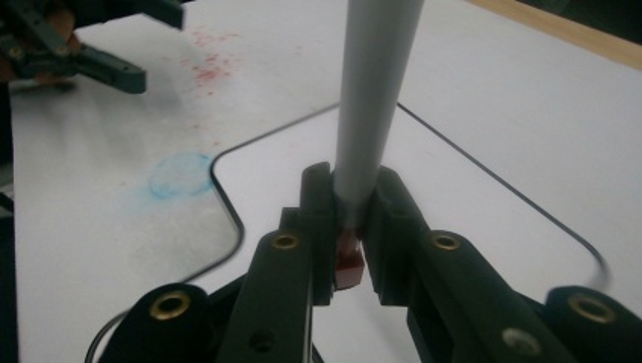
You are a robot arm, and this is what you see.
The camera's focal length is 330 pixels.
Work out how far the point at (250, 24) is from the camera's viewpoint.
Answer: 38.2 centimetres, roughly.
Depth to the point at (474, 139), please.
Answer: The depth is 24.7 centimetres.
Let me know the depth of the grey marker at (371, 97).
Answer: 6.5 centimetres, roughly.
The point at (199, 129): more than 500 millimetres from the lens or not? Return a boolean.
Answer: False
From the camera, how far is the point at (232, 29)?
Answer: It's roughly 37.6 centimetres from the lens.
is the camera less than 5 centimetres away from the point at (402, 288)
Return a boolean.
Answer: False
